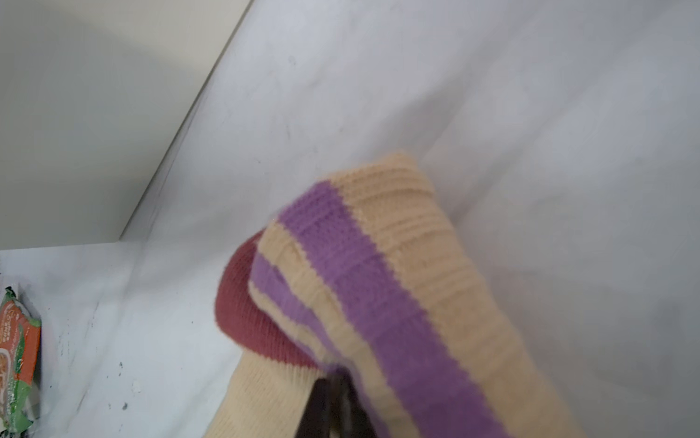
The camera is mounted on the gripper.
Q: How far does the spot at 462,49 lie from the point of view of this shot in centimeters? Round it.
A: 8 centimetres
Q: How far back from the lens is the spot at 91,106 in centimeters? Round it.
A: 12 centimetres
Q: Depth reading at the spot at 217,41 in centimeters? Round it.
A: 13 centimetres
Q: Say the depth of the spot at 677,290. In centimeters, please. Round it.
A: 6 centimetres
